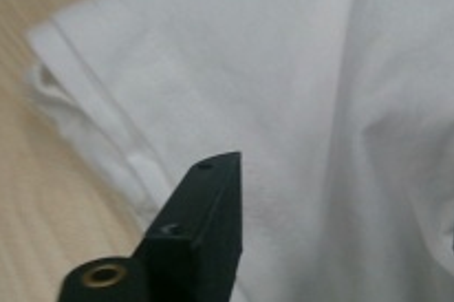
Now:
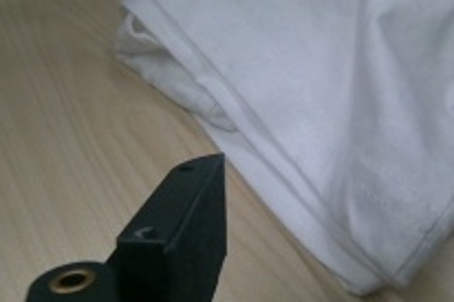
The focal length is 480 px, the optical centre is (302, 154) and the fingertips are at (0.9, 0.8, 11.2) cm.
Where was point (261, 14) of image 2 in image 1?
[213, 76]
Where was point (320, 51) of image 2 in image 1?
[286, 140]
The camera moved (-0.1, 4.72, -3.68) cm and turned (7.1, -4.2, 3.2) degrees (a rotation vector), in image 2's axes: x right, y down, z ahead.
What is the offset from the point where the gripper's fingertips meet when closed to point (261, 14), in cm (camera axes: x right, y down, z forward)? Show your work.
Match in image 1: (213, 76)
Lens distortion: small
With the camera's turn undone = (213, 76) rotated by (-7.1, 4.2, -3.2) degrees = (247, 141)
Parallax in y = 141 - 14 = 127 px
Pixels from centre = 141 - 154 = -13 px
Depth = (focal length * move down - pixels from centre * move ahead) / parallax = (480 * 4.72 - (-13) * (-3.68)) / 127 = (2265.6 - 47.84) / 127 = 2217.76 / 127 = 17.5 cm
Right of the camera = (x - centre x) * depth / focal length = (261 - 302) * 17.5 / 480 = -1.5 cm
Down from the camera = (y - centre y) * depth / focal length = (14 - 154) * 17.5 / 480 = -5.1 cm
From the fingertips = (right, down, depth) - fingertips = (-1.5, -5.1, 17.5) - (0.9, 0.8, 11.2) = (-2.4, -5.9, 6.3) cm
If I closed now, would that point be between the fingertips? no
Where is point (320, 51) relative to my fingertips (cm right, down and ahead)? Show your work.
Match in image 1: (286, 140)
Lens distortion: small
With the camera's turn undone = (286, 140) rotated by (-7.1, 4.2, -3.2) degrees = (322, 200)
Parallax in y = 200 - 51 = 149 px
Pixels from centre = 200 - 154 = 46 px
Depth = (focal length * move down - pixels from centre * move ahead) / parallax = (480 * 4.72 - 46 * (-3.68)) / 149 = (2265.6 - (-169.28)) / 149 = 2434.88 / 149 = 16.3 cm
Right of the camera = (x - centre x) * depth / focal length = (320 - 302) * 16.3 / 480 = 0.6 cm
Down from the camera = (y - centre y) * depth / focal length = (51 - 154) * 16.3 / 480 = -3.5 cm
From the fingertips = (right, down, depth) - fingertips = (0.6, -3.5, 16.3) - (0.9, 0.8, 11.2) = (-0.3, -4.3, 5.1) cm
If I closed now, would that point be between the fingertips? no
